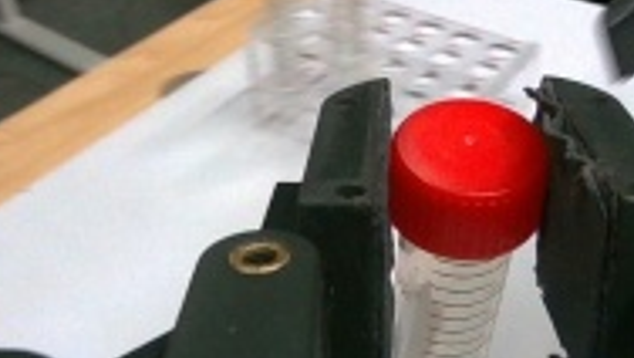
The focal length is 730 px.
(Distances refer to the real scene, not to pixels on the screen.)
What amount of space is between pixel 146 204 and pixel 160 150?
4.9cm

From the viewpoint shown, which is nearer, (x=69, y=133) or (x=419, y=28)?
(x=419, y=28)

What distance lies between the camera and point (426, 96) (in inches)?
14.92

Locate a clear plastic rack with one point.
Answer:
(440,52)

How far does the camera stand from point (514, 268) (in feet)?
1.23

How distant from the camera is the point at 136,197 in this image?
0.43 metres

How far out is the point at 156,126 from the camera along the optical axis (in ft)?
1.59

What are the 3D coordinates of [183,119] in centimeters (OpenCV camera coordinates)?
(-8.5, -3.9, 48.8)

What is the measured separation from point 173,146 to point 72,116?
109mm

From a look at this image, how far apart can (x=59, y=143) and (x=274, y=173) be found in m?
0.16

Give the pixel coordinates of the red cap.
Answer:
(463, 173)

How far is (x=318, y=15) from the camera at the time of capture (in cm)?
44.7

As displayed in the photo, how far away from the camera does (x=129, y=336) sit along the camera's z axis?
1.182ft

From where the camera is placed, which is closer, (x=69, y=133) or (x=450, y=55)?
(x=450, y=55)

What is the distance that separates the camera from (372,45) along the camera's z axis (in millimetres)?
419

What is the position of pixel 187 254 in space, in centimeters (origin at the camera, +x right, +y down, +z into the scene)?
(-6.6, 3.9, 39.8)

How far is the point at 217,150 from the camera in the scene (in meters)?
0.46

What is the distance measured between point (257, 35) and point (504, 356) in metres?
0.23
